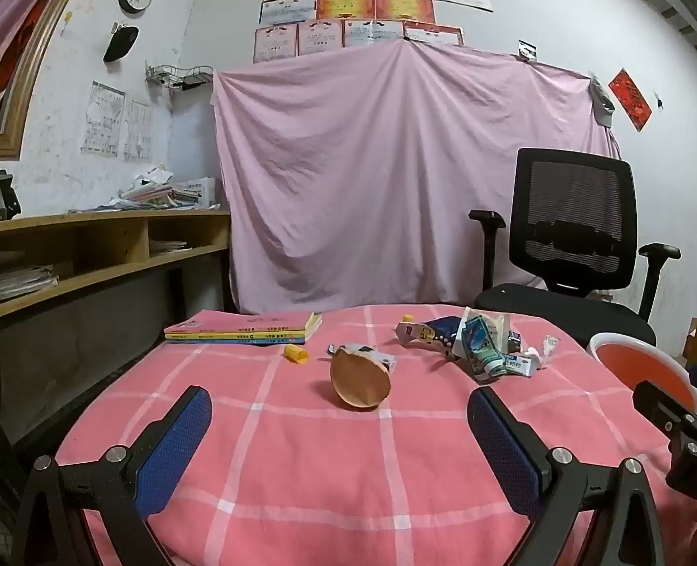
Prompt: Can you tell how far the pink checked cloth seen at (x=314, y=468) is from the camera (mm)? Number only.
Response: 171

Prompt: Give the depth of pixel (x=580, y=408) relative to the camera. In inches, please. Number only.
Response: 7.9

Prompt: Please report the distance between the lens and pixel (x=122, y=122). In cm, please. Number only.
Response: 81.9

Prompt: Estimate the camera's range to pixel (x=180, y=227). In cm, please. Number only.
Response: 105.2

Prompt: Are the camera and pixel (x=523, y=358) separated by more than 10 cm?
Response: Yes

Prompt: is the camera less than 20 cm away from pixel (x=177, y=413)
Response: Yes

